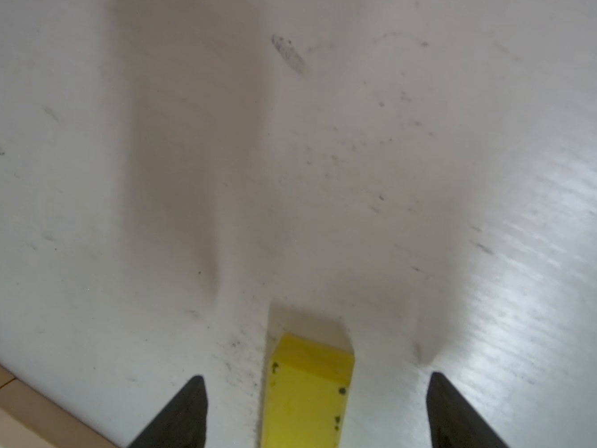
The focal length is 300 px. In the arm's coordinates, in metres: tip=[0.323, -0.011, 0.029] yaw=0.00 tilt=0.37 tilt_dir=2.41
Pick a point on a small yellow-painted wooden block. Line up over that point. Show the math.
Small yellow-painted wooden block: pixel (306, 423)
Spot straight below the gripper: (314, 382)
Error right in the picture ≈ -0.003 m
Error up in the picture ≈ -0.017 m
Picture right, in the arm's axes = (cos(yaw), sin(yaw)) = (cos(0.00), sin(0.00)) = (1.000, 0.000)
Picture up, in the arm's axes = (-sin(yaw), cos(yaw)) = (0.000, 1.000)
Move = error right × picture right + error up × picture up = -0.003 × (1.000, 0.000) + (-0.017) × (0.000, 1.000) = (-0.003, -0.017) m
Target = tip + move = (0.323, -0.011) + (-0.003, -0.017) = (0.320, -0.028) m
Length of the move = √((-0.003)² + (-0.017)²) = 0.017 m
Already lined up (within 0.02 m)? 0.017 < 0.02, so yes
